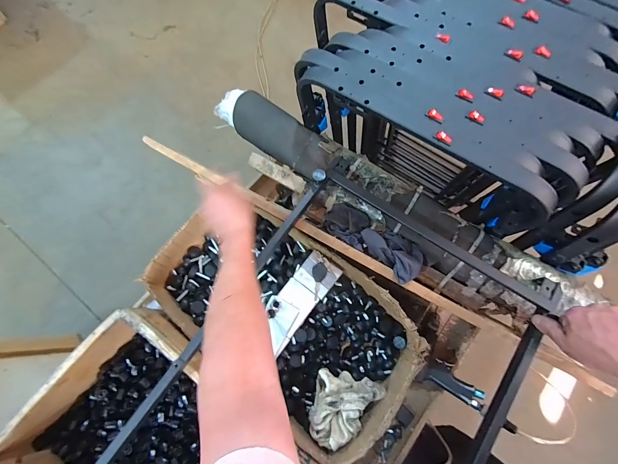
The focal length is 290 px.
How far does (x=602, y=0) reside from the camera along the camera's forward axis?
52.5 centimetres

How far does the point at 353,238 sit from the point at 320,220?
99mm

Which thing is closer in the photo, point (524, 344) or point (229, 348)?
point (229, 348)

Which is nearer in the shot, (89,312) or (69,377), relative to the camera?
(69,377)

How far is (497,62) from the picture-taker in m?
0.480

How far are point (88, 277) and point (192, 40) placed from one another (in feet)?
5.322

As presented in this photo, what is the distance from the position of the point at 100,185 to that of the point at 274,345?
1473 mm

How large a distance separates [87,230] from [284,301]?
1362mm

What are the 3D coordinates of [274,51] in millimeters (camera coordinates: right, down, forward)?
(-224, -1168, 1854)

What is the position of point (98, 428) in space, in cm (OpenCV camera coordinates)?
(-43.7, 40.9, 59.3)

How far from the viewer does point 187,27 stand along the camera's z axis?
6.346 feet

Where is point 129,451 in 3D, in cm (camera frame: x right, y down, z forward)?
(-37.4, 45.7, 59.5)

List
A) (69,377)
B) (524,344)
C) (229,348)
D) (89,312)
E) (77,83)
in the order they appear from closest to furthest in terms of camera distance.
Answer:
(229,348), (524,344), (69,377), (89,312), (77,83)

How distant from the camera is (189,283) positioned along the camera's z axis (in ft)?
2.327

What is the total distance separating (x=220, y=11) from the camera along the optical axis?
78.60 inches

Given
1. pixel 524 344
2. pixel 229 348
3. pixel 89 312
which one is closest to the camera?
pixel 229 348

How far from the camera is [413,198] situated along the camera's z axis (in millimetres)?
610

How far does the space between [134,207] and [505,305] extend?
1.668m

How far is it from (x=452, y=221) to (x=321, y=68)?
385 millimetres

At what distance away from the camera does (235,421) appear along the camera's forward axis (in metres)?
0.287

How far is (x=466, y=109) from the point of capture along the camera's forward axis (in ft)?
1.474

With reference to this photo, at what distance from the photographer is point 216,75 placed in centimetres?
186.2

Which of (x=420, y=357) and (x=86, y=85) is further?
(x=86, y=85)
